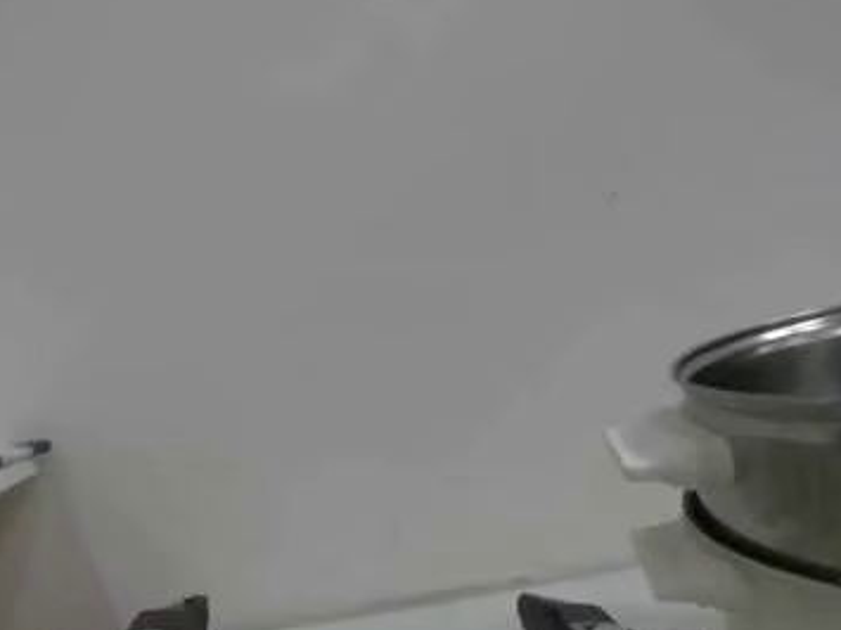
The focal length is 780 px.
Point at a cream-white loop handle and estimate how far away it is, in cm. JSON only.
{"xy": [666, 451], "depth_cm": 35.4}
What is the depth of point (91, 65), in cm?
66.2
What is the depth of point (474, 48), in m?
0.63
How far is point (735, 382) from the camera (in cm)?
44.5
